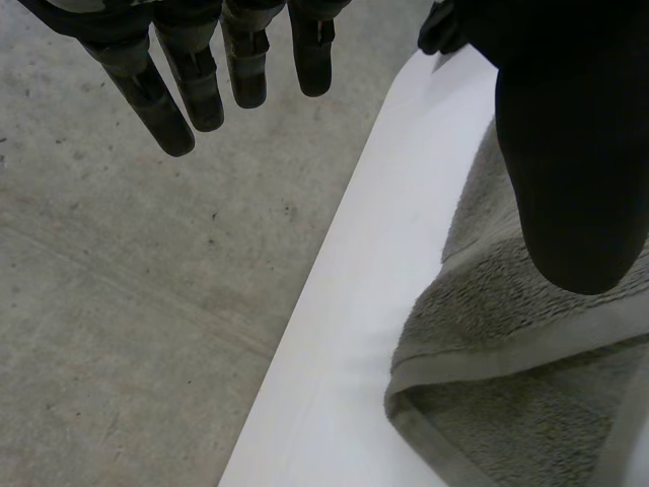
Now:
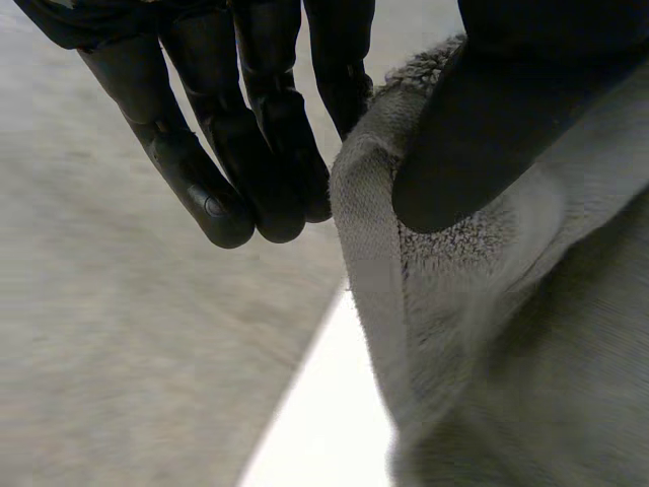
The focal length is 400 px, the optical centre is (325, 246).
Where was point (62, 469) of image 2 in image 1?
out of view
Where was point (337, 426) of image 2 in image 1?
[315, 394]
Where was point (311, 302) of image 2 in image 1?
[280, 285]
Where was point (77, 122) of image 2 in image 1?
[0, 107]
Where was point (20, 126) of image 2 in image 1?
out of view
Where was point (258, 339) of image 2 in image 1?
[224, 328]
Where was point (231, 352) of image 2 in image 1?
[195, 345]
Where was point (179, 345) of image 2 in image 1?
[135, 341]
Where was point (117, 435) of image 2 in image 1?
[64, 451]
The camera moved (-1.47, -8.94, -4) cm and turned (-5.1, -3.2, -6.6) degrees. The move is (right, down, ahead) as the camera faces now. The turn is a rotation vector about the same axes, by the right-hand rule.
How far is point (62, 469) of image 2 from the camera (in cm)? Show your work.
Same point in image 1: out of view, so can't triangulate
Estimated depth ≈ 46.7 cm
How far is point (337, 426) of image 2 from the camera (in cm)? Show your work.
Same point in image 1: (315, 394)
Lens distortion: small
Without the rotation = (315, 394) rotated by (5.1, 3.2, 6.6) degrees = (323, 354)
Disparity in y = 354 − 426 = -72 px
Pixels from centre = 354 − 246 = 108 px
Depth = (focal length × move down − pixels from centre × move ahead) ÷ disparity = (400 × (-8.94) − 108 × (-4)) ÷ (-72) = (-3576 − (-432)) ÷ (-72) = -3144 ÷ (-72) = 43.7 cm
